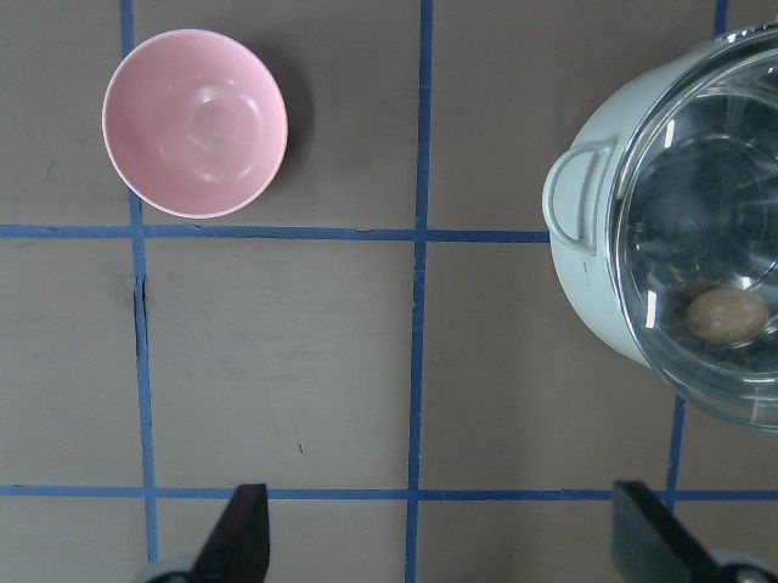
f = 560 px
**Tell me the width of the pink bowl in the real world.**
The width of the pink bowl is 5.3 inches.

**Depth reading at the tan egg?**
From the lens, the tan egg is about 16.6 inches away.

